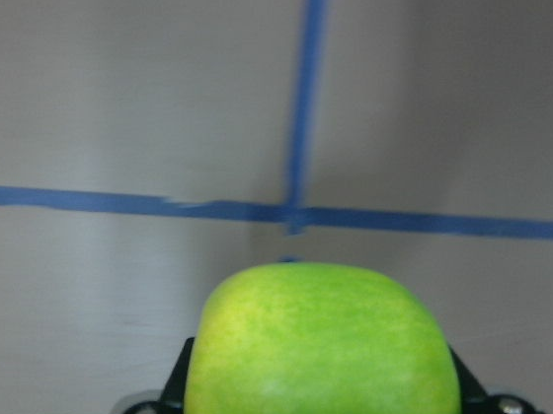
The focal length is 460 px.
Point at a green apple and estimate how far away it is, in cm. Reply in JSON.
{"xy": [303, 343], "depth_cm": 12.3}
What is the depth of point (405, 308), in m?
0.13
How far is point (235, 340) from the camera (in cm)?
12.9
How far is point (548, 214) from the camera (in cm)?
23.5
